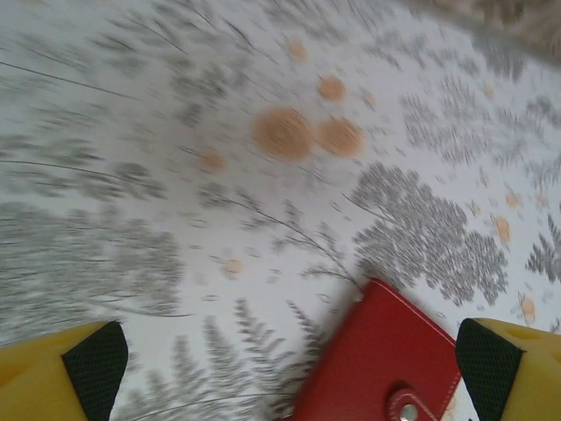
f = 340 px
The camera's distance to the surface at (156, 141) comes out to 20.7 cm.
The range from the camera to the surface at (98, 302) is 17.8 cm.
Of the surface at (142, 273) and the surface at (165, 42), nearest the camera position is the surface at (142, 273).
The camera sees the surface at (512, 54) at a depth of 31.1 cm.
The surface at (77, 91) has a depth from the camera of 20.3 cm.
